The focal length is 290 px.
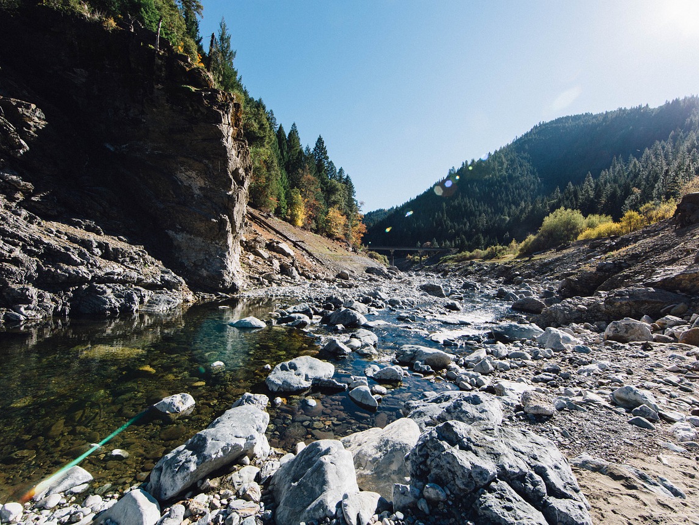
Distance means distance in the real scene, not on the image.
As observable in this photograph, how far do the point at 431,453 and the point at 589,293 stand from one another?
56.4ft

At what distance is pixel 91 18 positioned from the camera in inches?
675

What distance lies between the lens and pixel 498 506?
223cm

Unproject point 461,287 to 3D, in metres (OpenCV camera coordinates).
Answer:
(12.33, 2.75, 32.14)

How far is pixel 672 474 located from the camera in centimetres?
306

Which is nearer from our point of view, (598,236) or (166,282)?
(166,282)

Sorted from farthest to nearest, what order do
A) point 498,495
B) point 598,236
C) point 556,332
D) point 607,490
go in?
point 598,236, point 556,332, point 607,490, point 498,495

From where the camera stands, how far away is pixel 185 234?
18.7 m

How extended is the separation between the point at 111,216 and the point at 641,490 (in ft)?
73.5

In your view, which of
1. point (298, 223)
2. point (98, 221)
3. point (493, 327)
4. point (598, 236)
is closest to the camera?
point (493, 327)

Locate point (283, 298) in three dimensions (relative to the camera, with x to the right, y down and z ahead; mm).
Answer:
(-4642, 2533, 19767)

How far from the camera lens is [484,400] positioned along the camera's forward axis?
5003 mm

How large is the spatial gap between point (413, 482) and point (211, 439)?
2737 mm

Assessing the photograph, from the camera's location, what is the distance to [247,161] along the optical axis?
2293 centimetres

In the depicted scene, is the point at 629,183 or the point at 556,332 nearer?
the point at 556,332

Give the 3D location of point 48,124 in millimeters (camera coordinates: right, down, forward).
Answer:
(-16954, -7737, 15612)

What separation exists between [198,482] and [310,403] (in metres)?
2.59

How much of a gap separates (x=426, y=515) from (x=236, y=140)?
24227 mm

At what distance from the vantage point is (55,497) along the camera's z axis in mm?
3332

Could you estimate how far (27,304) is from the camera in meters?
10.9

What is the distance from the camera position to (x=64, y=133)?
16.5 metres

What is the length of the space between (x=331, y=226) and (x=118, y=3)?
38.5m

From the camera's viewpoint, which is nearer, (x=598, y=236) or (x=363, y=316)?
(x=363, y=316)
